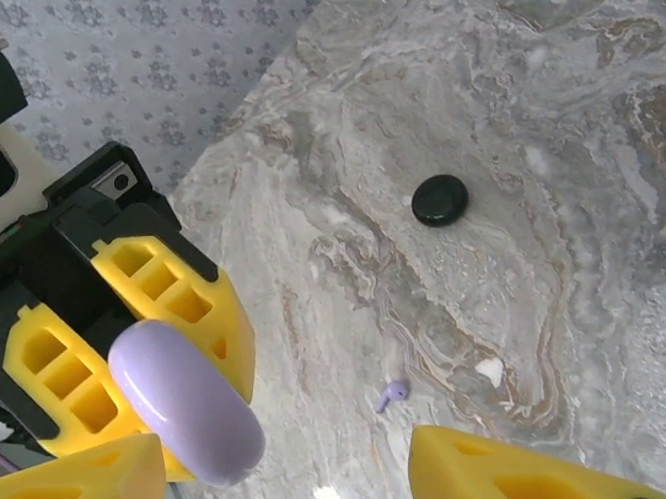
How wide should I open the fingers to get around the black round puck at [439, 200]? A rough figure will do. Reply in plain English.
Close to 2 inches.

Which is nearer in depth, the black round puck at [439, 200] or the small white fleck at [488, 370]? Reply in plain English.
The small white fleck sits closer.

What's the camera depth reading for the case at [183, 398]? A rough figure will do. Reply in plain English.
I'd estimate 5 inches.

